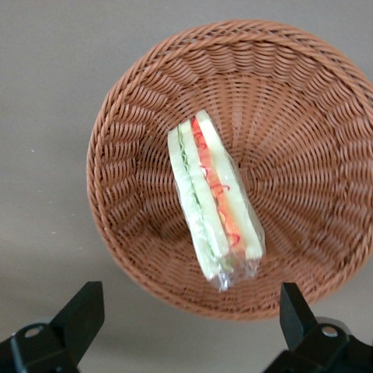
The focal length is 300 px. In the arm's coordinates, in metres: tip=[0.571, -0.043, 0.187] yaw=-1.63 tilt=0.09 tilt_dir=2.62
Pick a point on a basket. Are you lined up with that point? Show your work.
Basket: pixel (323, 140)
Going straight down, the gripper lands at: (203, 236)
Error right in the picture: about 0.117 m
Error up in the picture: about 0.064 m
Picture right, in the arm's axes = (cos(yaw), sin(yaw)) = (cos(-1.63), sin(-1.63)) = (-0.059, -0.998)
Picture up, in the arm's axes = (-sin(yaw), cos(yaw)) = (0.998, -0.059)
Move = error right * picture right + error up * picture up = 0.117 * (-0.059, -0.998) + 0.064 * (0.998, -0.059) = (0.057, -0.121) m
New position = tip + move = (0.571, -0.043) + (0.057, -0.121) = (0.628, -0.164) m
Distance to move = sqrt(0.057^2 + (-0.121)^2) = 0.134 m
Lined up (within 0.02 m)? 0.134 >= 0.02, so no
